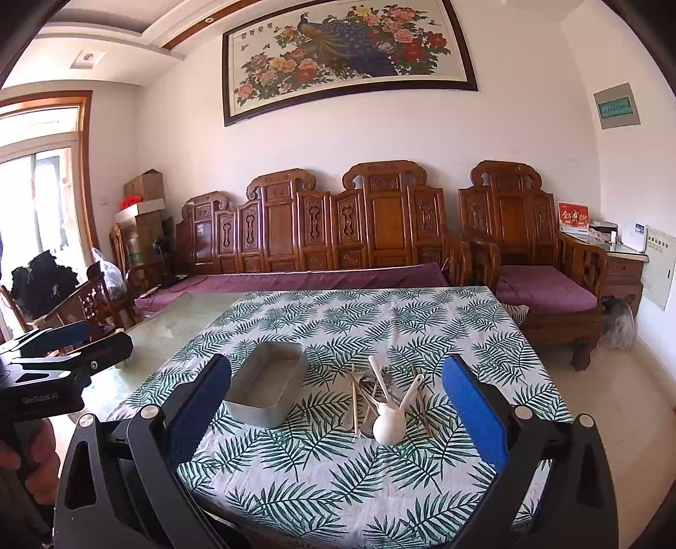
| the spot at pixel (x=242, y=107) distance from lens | 1503 millimeters |
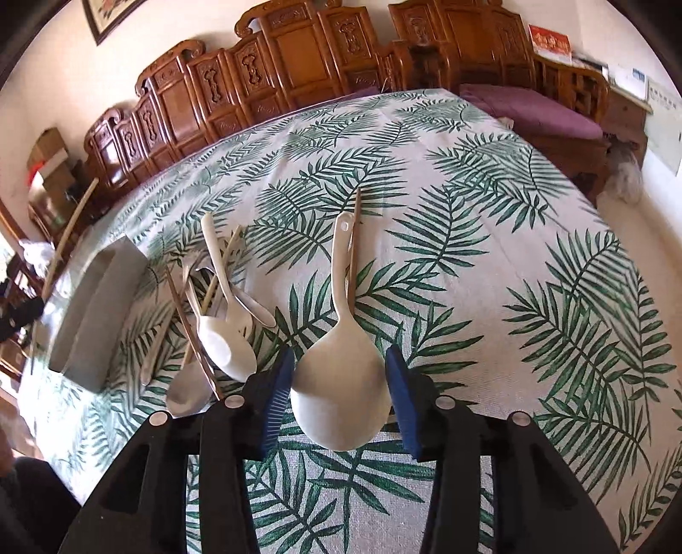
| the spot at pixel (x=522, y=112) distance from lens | 504 millimeters |
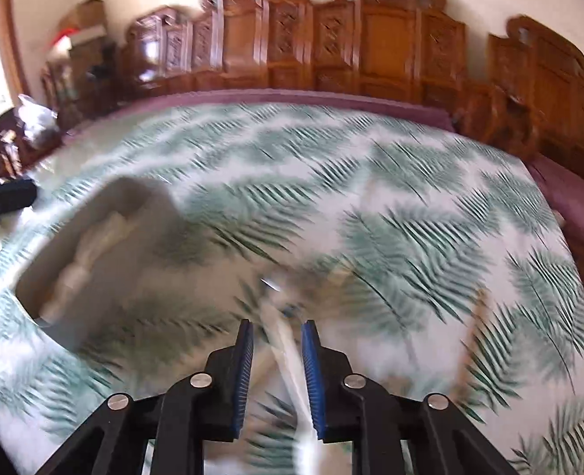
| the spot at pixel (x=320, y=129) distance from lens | 488 millimeters |
